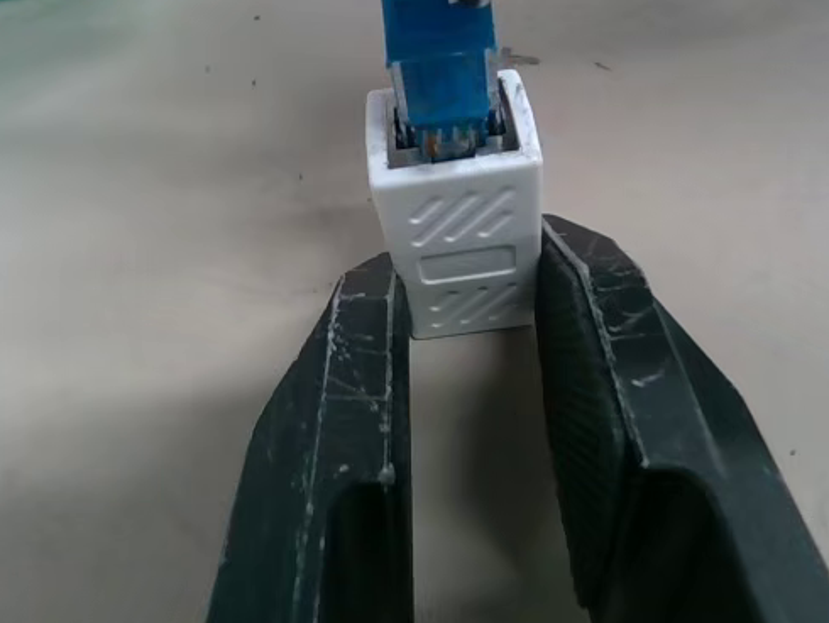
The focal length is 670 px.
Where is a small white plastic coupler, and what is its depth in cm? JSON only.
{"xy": [454, 231], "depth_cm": 8.5}
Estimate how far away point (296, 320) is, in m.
0.099
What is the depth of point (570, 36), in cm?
12.9
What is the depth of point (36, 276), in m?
0.113
